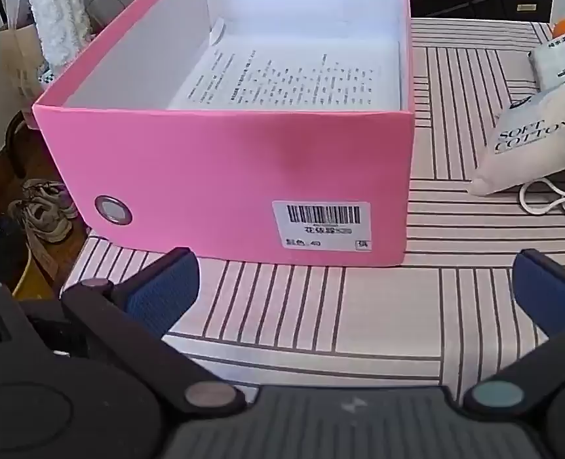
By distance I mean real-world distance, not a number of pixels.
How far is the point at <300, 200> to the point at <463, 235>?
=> 0.111 metres
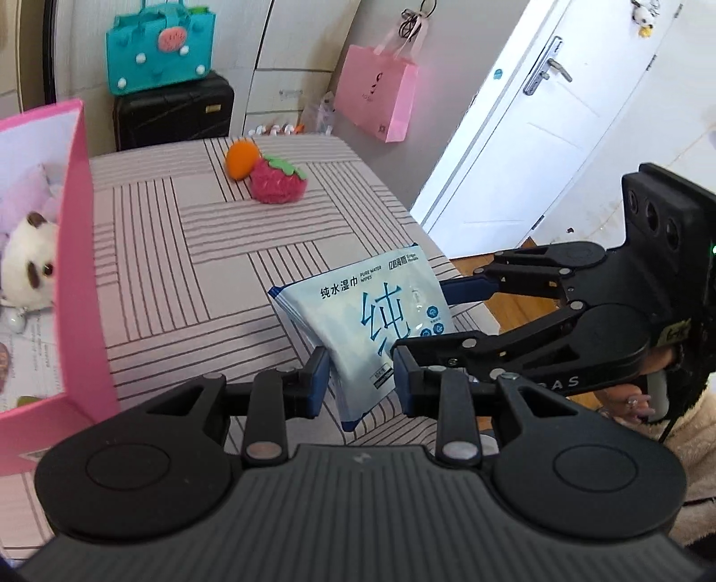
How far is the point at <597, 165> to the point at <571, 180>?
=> 0.162 metres
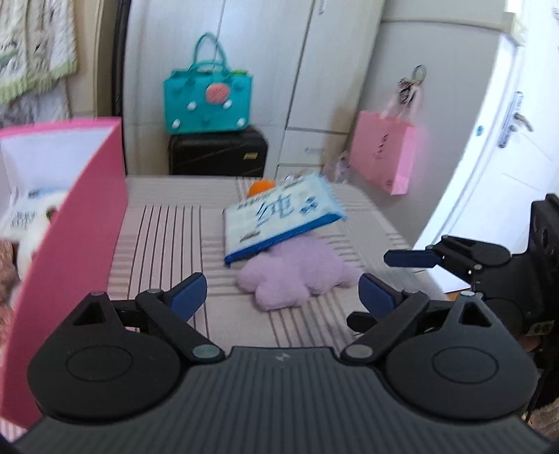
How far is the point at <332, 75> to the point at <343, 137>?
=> 0.328 metres
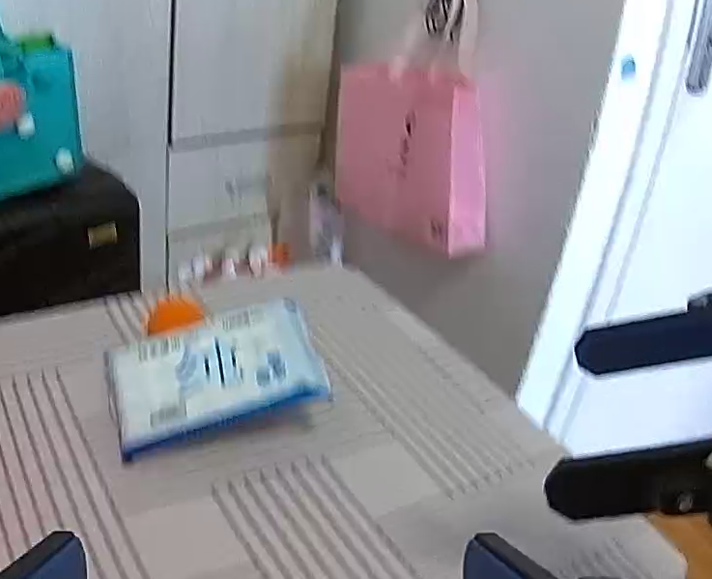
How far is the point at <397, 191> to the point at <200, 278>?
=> 0.474 metres
